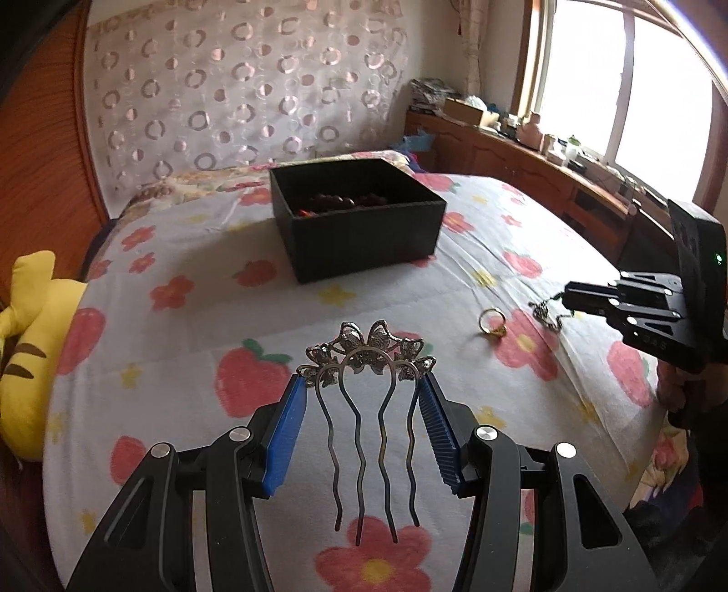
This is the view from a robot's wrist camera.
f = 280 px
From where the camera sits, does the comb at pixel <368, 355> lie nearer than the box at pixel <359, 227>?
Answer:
yes
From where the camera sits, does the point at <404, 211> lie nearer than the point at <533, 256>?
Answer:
yes
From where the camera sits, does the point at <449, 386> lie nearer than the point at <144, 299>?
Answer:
yes
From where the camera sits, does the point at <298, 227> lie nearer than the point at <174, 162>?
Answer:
yes
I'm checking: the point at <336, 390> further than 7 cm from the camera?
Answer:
yes
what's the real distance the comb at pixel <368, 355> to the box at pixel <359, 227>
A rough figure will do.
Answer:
around 11 cm
